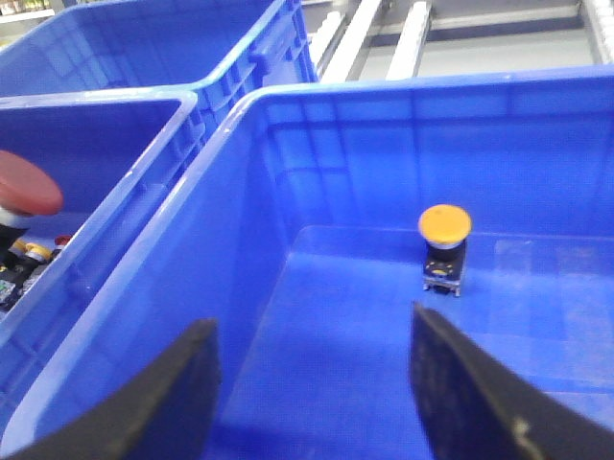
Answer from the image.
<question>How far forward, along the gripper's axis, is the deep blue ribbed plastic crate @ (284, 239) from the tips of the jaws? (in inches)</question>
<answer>12.5</answer>
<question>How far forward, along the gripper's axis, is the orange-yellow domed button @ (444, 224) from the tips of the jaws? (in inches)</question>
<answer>8.8</answer>
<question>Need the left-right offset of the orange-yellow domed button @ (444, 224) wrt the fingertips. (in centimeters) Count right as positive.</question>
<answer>+10.2</answer>
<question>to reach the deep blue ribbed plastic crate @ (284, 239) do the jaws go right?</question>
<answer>no</answer>
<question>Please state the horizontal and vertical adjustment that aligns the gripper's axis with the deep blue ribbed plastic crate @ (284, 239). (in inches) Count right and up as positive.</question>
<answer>(-0.8, -4.1)</answer>
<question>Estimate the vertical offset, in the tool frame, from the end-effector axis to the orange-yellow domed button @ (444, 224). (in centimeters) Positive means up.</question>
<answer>-5.4</answer>
